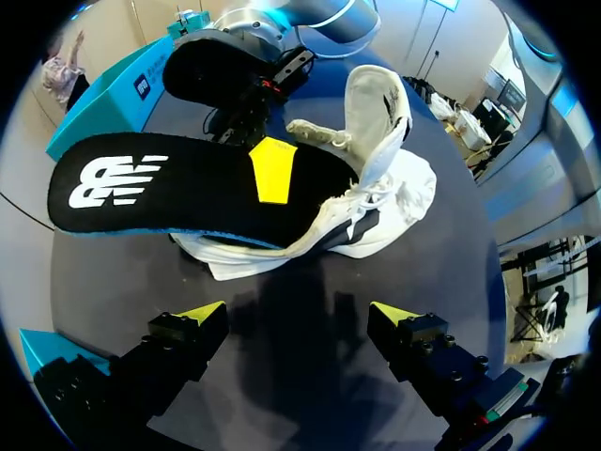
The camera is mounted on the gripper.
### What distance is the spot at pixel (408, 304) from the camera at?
19.6 cm

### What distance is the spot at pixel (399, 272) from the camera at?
20.9 cm

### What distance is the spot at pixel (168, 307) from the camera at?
18.4 cm

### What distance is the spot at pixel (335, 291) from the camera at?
20.0 cm

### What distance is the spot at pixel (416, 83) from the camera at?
139.4 cm

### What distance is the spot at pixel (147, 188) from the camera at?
7.3 cm

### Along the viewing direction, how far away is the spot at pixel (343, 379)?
16.8 cm

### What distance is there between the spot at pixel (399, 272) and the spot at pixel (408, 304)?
4.2 cm

